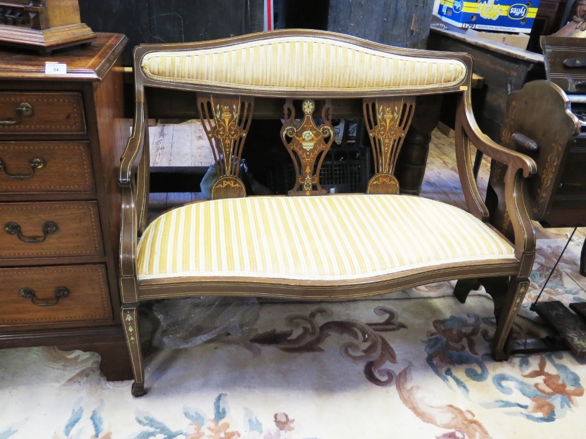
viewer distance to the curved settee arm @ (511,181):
6.6 ft
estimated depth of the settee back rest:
6.9 ft
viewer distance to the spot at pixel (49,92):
5.4 ft
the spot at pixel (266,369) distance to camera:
6.8 ft
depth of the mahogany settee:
6.8 ft
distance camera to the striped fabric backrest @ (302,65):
6.8 ft
